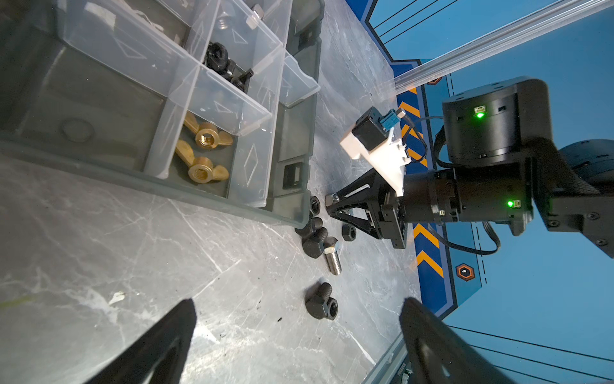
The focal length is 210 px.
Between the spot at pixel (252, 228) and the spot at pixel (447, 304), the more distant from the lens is the spot at pixel (447, 304).
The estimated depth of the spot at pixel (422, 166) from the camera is 718 mm.
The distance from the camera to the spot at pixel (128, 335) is 139 mm.
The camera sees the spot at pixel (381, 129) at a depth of 220 mm.
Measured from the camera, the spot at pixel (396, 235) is 255 mm away.
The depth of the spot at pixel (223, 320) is 186 mm.
